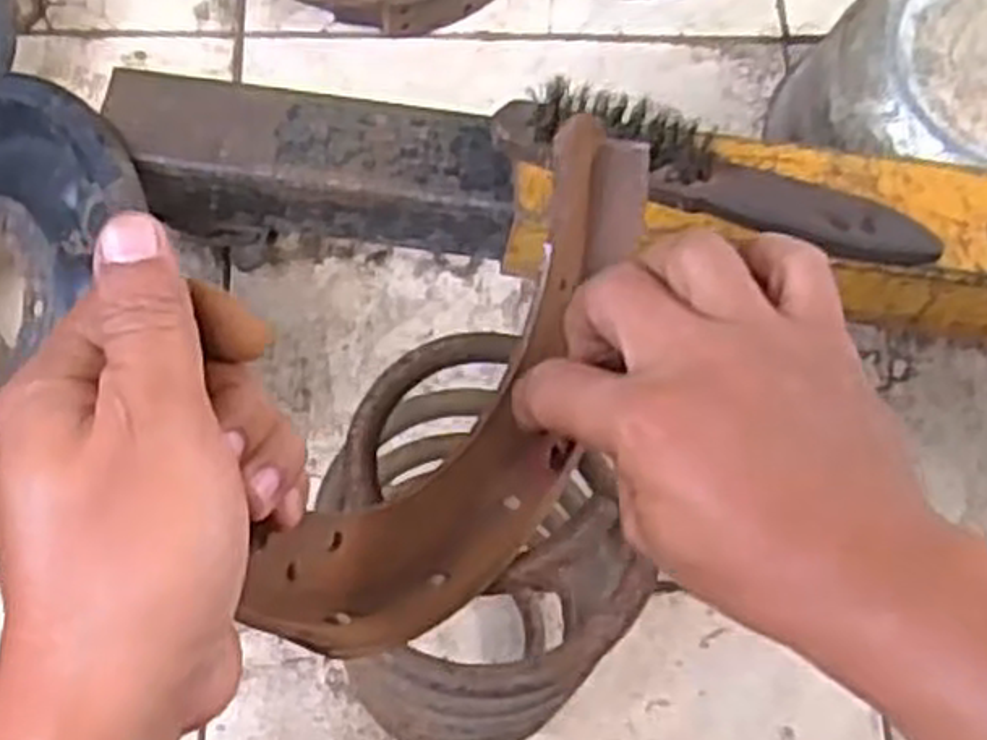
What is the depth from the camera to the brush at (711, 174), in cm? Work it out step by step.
Edges: (506, 103), (942, 244)
Actual span parallel to the image plane: about 23.8 cm
Span in the image = sqrt((942 - 506)^2 + (244 - 103)^2) = 458 px
Focal length: about 1160 px
Distance from the camera = focal length * actual span / span in the image = 1160 * 23.8 / 458 = 60.3 cm
